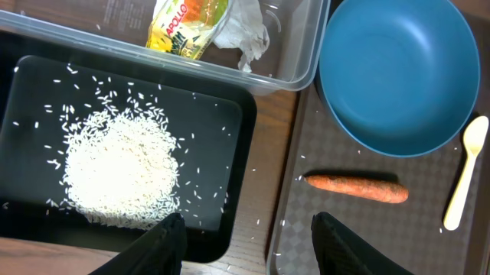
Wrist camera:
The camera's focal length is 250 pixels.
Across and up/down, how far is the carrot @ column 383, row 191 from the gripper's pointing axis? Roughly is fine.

0.16 m right, 0.12 m down.

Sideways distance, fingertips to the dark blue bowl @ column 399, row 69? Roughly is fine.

0.20 m right.

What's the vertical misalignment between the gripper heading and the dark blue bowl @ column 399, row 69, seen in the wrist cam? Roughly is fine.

0.01 m up.

